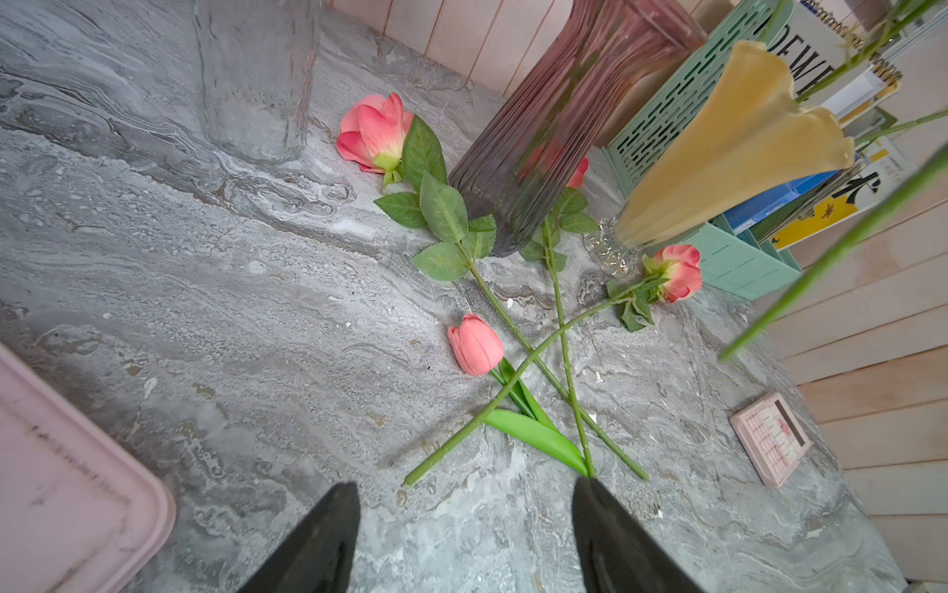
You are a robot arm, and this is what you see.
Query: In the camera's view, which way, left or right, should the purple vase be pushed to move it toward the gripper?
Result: left
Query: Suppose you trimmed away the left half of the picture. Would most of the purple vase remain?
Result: yes
